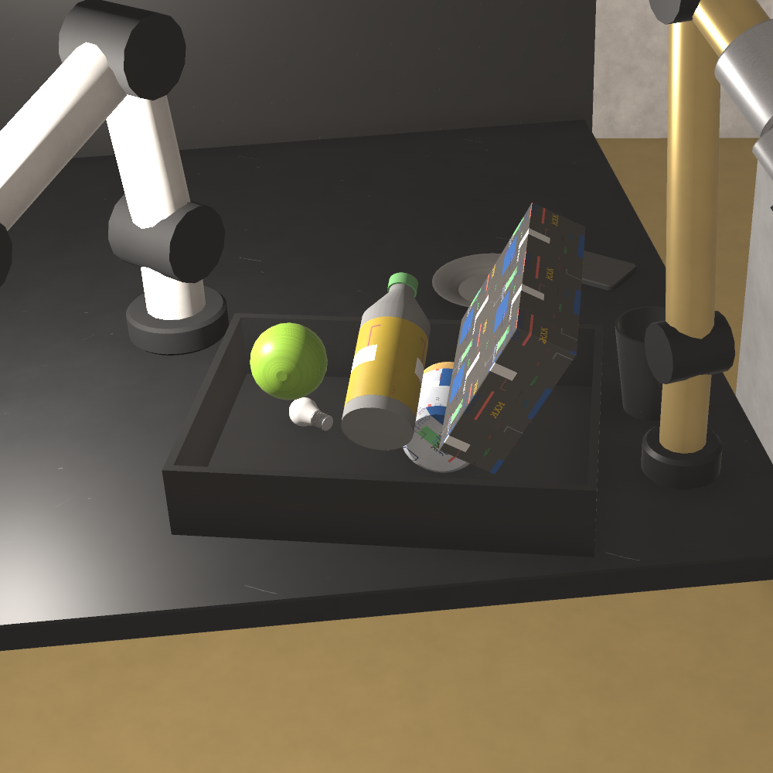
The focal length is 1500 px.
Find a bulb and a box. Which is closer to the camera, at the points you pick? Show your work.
Bulb: pixel (309, 414), depth ≈ 155.7 cm
Box: pixel (515, 339), depth ≈ 131.0 cm
Compare the depths: 131.0 < 155.7
Answer: box
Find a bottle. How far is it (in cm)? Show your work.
Position in the image: (387, 369)
Edge pixels: (355, 354), (424, 367)
Apparent size = √((424 - 355)² + (367 - 354)²) = 70 px
Physical size ≈ 6.8 cm
Depth = focal length · physical size / apparent size = 1500 · 6.8 / 70 = 145.7 cm
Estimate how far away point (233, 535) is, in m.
1.42
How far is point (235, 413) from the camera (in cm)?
160.6
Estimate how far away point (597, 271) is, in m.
1.83
